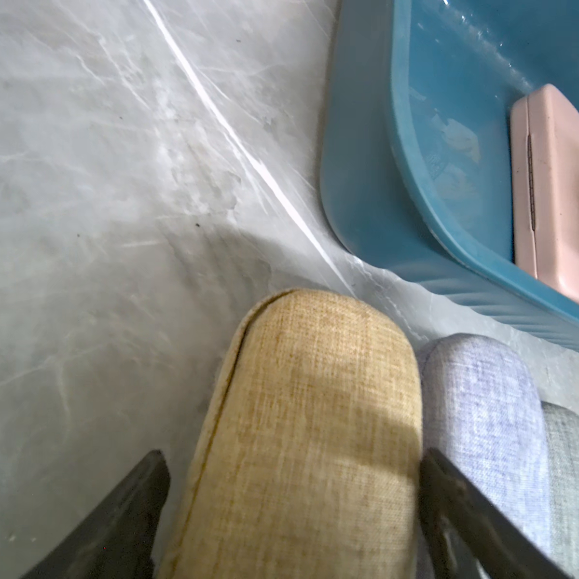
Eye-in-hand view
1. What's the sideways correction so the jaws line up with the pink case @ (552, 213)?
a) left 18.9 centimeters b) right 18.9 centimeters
b
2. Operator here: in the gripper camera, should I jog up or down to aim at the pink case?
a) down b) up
b
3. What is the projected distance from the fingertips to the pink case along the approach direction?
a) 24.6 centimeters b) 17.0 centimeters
b
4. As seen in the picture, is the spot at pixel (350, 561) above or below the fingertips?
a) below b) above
a
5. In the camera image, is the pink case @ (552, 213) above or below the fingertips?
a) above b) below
a
